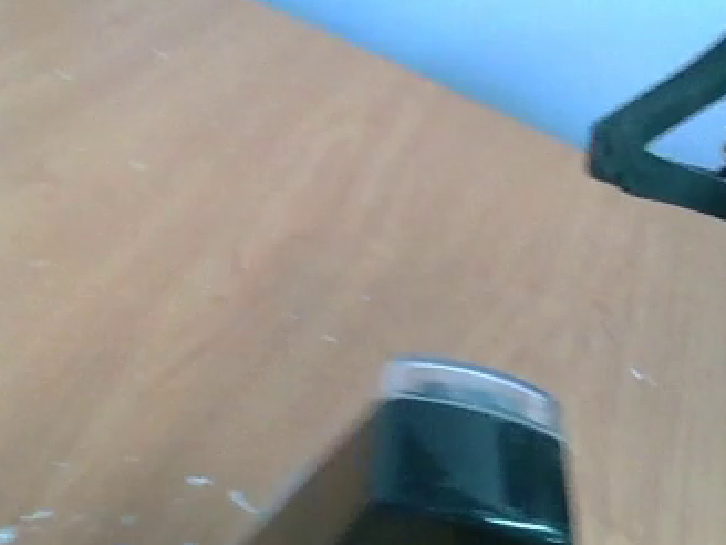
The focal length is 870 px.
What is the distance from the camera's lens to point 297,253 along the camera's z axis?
490mm

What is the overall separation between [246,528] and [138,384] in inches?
3.39

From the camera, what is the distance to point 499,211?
1.904 ft

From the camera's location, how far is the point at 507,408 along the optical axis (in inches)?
6.35

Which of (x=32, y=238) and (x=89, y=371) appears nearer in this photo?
(x=89, y=371)

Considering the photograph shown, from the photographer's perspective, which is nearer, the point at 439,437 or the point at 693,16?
the point at 439,437

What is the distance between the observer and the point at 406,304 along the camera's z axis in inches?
19.06

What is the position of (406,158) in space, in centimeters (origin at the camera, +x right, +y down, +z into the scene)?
(2.9, -7.7, 59.7)

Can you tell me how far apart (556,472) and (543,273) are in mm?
399

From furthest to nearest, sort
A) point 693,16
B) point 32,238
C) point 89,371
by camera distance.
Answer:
point 693,16, point 32,238, point 89,371

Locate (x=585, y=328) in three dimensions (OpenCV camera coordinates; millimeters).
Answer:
(132, 34, 514)

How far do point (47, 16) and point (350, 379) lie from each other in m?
0.352

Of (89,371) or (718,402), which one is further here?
(718,402)

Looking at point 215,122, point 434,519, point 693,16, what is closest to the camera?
point 434,519

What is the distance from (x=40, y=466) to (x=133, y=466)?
0.122ft

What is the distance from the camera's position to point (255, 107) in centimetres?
59.1

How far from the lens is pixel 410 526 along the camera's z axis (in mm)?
142

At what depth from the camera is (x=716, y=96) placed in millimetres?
229

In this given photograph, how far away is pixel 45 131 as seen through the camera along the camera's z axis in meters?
0.506

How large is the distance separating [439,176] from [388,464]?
1.501ft

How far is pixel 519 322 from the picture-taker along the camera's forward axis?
1.641 ft

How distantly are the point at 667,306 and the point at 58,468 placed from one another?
384mm

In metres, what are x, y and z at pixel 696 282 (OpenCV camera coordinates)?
(0.225, 0.007, 0.586)
